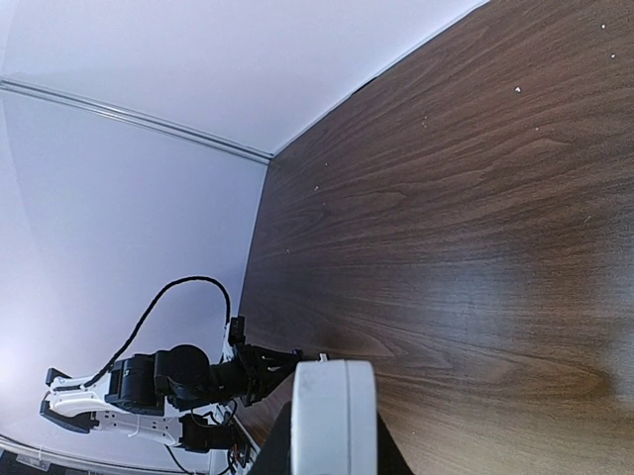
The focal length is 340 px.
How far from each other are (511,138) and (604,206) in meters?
0.117

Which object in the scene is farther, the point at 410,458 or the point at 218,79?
the point at 218,79

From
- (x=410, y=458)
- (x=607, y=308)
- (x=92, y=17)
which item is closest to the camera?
(x=607, y=308)

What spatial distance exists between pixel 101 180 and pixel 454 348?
93.0 cm

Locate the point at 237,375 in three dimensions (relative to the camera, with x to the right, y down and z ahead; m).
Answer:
(-0.119, 0.198, 0.437)

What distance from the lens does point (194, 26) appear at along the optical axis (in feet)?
1.646

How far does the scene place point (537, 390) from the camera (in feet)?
0.647

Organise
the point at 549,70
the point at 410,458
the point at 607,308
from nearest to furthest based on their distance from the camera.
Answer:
1. the point at 607,308
2. the point at 549,70
3. the point at 410,458

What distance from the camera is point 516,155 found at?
266 mm

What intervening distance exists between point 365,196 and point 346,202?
4.8 cm

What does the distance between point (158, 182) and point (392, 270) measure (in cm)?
75.6

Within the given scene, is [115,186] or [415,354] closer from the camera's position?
[415,354]

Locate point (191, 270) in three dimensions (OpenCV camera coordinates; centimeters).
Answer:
(-36.3, 9.8, 89.1)

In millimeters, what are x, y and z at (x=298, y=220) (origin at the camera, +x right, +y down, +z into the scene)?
(-46, -30, 666)

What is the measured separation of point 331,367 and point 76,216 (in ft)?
3.135

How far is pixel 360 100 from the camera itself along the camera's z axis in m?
0.564

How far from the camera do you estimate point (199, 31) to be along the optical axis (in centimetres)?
51.4

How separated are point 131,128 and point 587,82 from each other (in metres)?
1.028

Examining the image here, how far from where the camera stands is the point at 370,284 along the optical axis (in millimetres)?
414

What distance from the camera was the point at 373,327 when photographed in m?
0.387

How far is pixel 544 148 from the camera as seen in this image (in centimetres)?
24.0

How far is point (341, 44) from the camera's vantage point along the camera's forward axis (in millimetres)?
507

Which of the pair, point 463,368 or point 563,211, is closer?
point 563,211
